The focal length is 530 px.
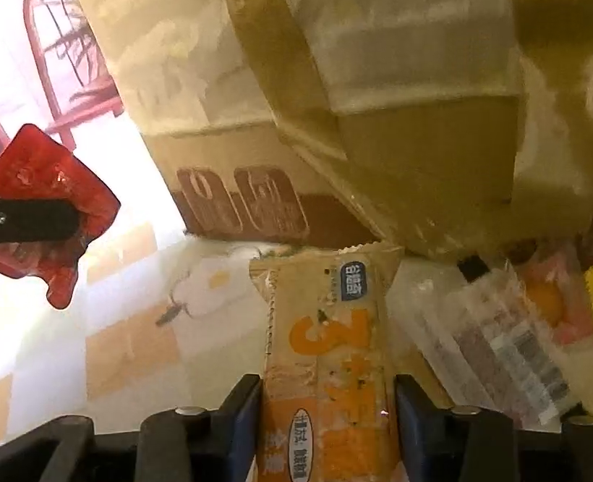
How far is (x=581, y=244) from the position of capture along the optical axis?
0.190 meters

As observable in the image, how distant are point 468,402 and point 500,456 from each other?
97mm

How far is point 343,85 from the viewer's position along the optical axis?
200 mm

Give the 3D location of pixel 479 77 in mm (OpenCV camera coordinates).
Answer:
(61, -56, 170)

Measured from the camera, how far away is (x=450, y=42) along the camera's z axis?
0.167 m

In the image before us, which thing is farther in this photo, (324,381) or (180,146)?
(180,146)

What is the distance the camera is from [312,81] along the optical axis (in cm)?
20.6

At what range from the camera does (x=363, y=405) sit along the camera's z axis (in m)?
0.121

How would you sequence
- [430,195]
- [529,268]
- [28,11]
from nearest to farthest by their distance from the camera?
[529,268]
[430,195]
[28,11]

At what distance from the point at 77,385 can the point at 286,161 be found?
15.7cm

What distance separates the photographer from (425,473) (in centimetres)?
9.0

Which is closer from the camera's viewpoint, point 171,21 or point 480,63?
point 480,63

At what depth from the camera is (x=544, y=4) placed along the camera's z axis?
0.142 m

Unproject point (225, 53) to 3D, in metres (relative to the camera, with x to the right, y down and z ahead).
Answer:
(-0.030, -0.079, 0.217)

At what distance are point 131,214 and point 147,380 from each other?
18.5 cm

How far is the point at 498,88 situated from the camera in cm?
16.9

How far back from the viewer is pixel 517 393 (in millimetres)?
163

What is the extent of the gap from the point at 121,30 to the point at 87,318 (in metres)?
0.167

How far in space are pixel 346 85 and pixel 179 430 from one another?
0.491 ft

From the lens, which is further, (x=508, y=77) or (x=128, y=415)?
(x=128, y=415)

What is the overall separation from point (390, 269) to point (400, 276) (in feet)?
0.125

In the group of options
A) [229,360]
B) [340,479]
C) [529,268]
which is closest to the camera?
[340,479]

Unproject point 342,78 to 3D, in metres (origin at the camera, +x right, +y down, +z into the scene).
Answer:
(0.017, -0.062, 0.199)
